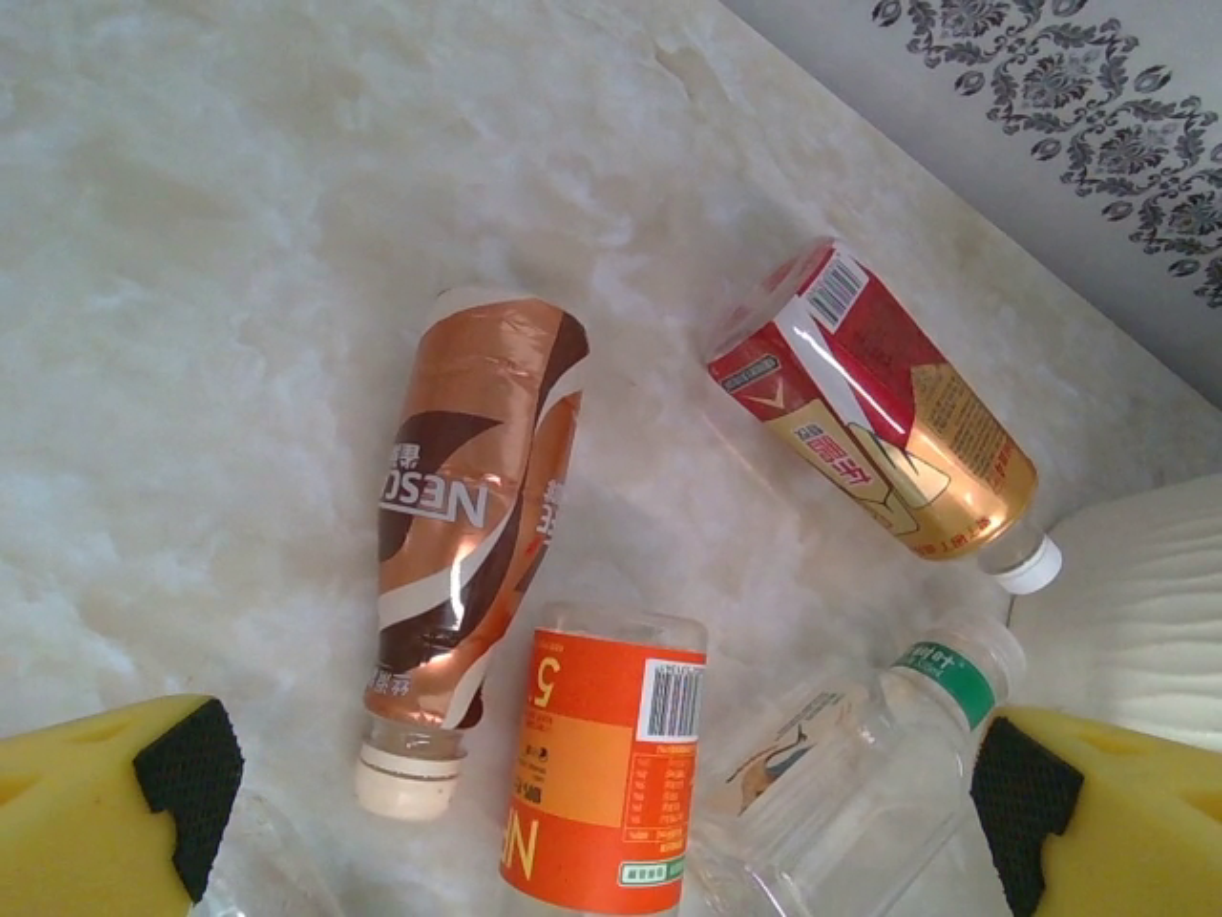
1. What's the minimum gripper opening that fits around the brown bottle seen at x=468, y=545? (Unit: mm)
Looks like 49 millimetres.
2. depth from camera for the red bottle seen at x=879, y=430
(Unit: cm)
Roughly 29.5 centimetres.
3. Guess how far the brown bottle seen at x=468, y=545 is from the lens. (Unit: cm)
The brown bottle seen at x=468, y=545 sits about 22.4 centimetres away.
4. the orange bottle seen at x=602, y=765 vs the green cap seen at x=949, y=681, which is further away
The farther one is the green cap.
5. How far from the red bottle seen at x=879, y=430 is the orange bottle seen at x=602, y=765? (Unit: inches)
I get 6.6 inches.
